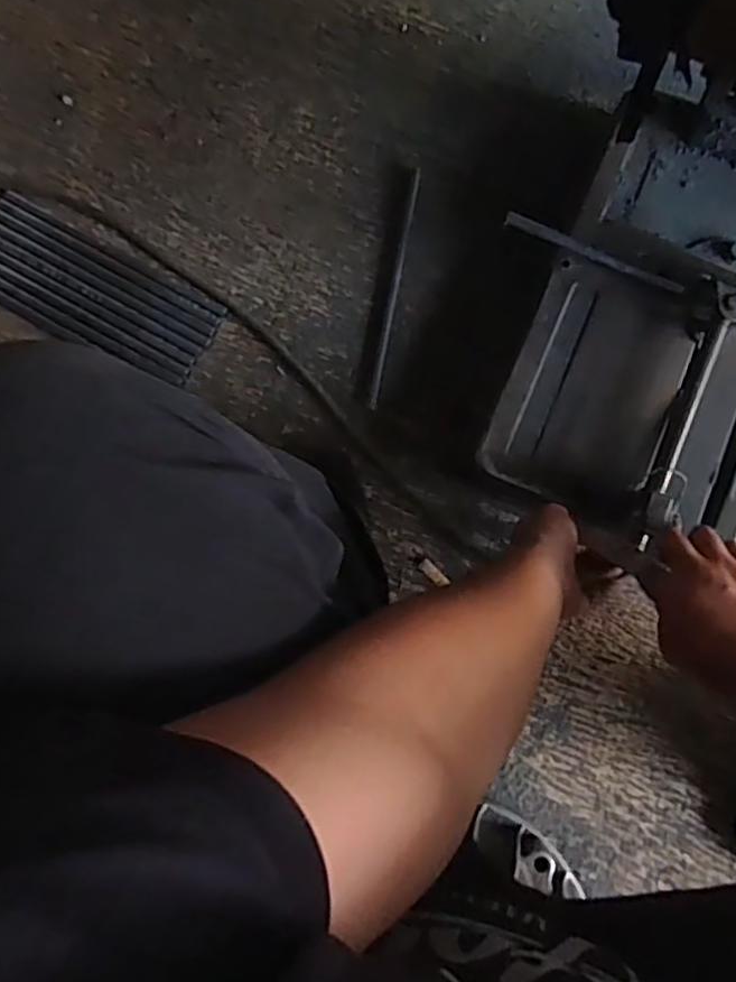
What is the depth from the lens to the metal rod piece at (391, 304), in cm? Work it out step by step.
Edges: (416, 167), (370, 409)
Real size parallel to the image plane ≈ 26.1 cm
Size in pixels = √((416 - 370)² + (409 - 167)²) = 246 px
Focal length ≈ 700 px
Depth = focal length × real size / size in pixels = 700 × 26.1 / 246 = 74.3 cm
